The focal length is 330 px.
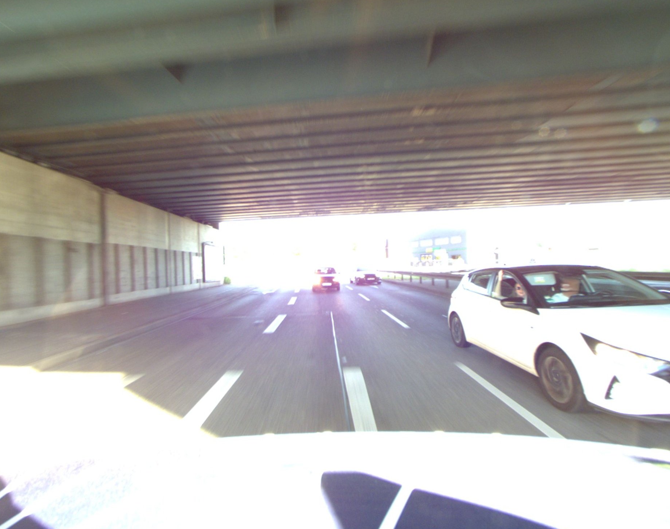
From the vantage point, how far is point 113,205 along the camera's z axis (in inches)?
513

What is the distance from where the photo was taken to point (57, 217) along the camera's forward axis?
10269 millimetres

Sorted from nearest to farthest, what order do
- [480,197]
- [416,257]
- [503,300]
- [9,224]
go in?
[503,300], [9,224], [480,197], [416,257]

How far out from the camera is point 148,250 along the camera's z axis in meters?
15.6

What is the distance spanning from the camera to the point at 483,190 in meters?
16.4

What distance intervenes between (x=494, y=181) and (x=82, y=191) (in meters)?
16.4

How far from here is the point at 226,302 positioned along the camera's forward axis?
15.9 m

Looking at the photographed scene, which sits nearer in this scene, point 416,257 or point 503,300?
point 503,300

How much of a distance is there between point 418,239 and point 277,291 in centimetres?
5756

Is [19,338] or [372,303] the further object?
[372,303]

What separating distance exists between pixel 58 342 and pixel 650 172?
21381 millimetres

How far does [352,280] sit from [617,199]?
16961 mm

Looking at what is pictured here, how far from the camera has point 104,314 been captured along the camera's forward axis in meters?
11.3

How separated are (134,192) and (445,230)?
60.5 metres

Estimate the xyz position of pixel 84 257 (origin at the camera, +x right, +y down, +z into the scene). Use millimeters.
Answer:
(-8719, -242, 11331)

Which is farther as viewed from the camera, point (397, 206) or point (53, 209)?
point (397, 206)

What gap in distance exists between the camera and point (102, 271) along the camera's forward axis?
1229 centimetres

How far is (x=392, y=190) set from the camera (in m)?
16.0

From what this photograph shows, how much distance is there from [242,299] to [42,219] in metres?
9.25

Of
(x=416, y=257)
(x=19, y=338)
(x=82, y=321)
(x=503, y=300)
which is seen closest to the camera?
(x=503, y=300)

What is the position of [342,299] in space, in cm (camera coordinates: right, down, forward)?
(34, 164, 1525)

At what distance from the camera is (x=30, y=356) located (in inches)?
242

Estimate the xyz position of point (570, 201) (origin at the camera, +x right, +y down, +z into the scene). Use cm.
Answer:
(1435, -384, 2048)
